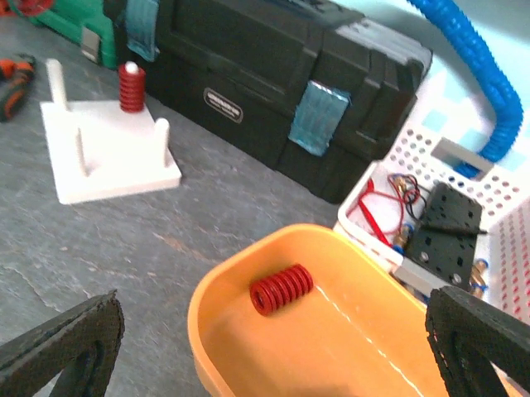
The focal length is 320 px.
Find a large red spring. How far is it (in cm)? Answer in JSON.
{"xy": [277, 289], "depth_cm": 26.7}
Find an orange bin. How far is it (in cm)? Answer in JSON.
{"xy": [350, 339], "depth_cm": 28.2}
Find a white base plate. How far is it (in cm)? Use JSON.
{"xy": [124, 150], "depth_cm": 35.7}
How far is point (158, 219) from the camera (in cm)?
32.2
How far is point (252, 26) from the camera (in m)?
0.335
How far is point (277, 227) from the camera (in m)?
0.360
